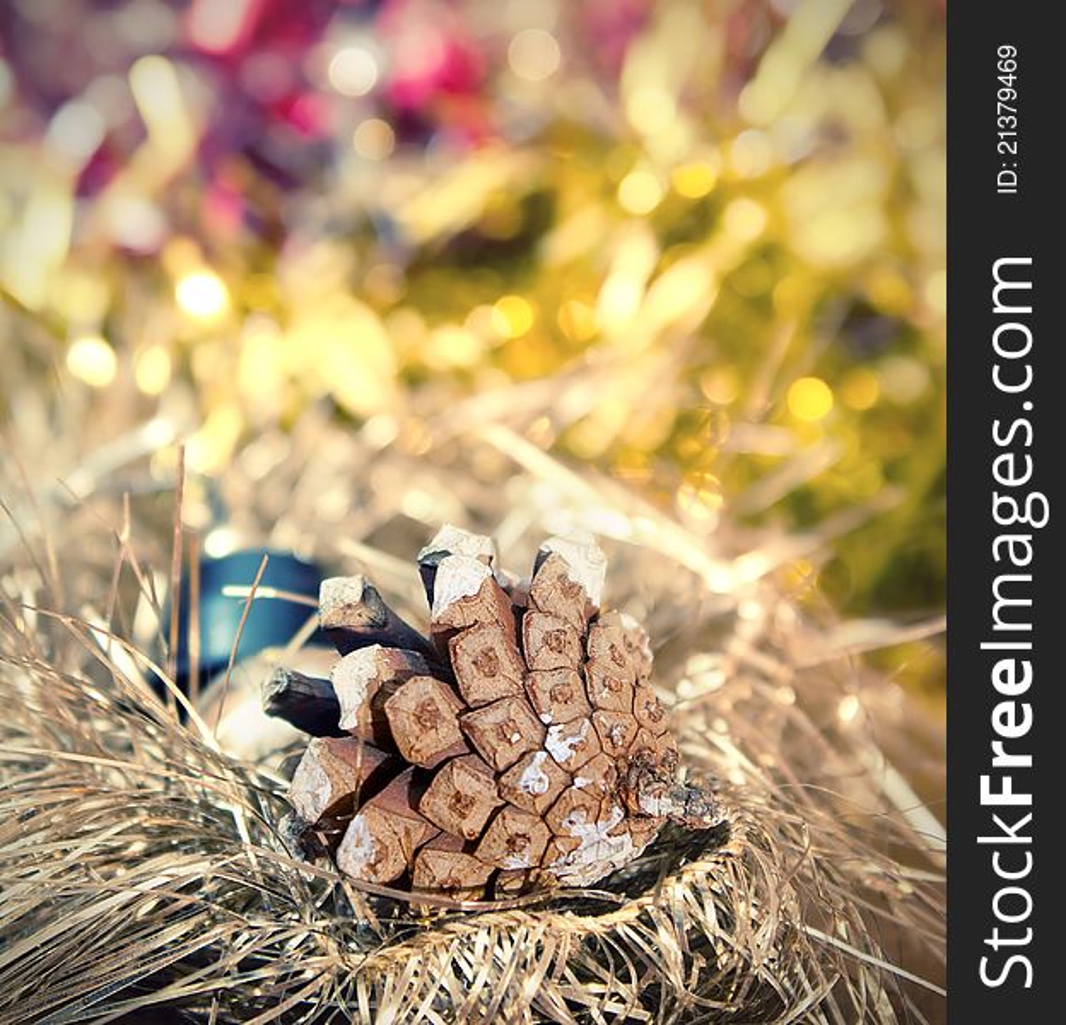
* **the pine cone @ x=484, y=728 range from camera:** 20.7 centimetres
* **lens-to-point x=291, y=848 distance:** 21.0 centimetres
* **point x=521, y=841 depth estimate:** 20.5 centimetres
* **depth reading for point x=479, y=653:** 20.9 centimetres
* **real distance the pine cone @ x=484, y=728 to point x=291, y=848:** 2.8 centimetres
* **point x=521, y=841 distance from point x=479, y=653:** 2.3 centimetres
